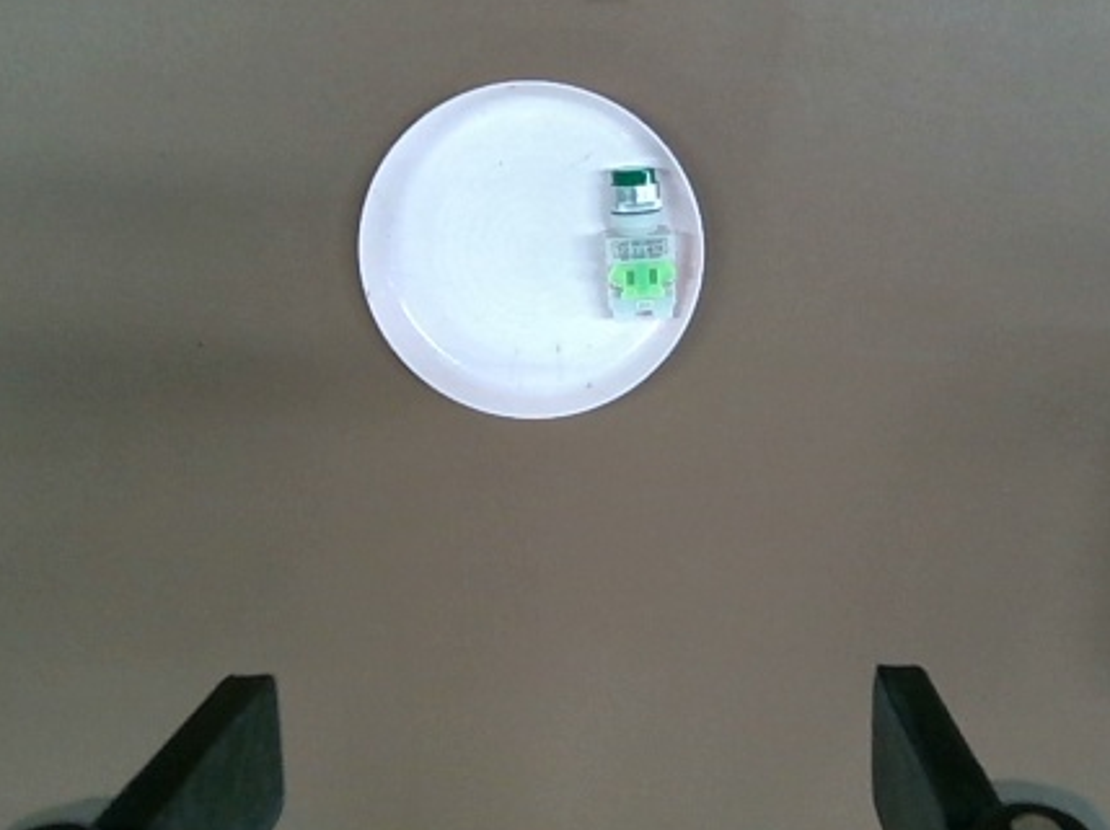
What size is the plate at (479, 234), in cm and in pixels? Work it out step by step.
True span ≈ 18.5 cm
Edge pixels: (360, 249), (702, 249)
Apparent span = 702 − 360 = 342 px
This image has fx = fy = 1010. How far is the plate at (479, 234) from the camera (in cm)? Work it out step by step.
Distance = focal length × true span ÷ apparent span = 1010 × 18.5 ÷ 342 = 54.6 cm
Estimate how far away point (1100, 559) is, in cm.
62.3
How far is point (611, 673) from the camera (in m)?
0.620
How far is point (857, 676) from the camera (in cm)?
63.2
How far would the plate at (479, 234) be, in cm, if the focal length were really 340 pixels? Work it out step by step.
Distance = focal length × true span ÷ apparent span = 340 × 18.5 ÷ 342 = 18.4 cm
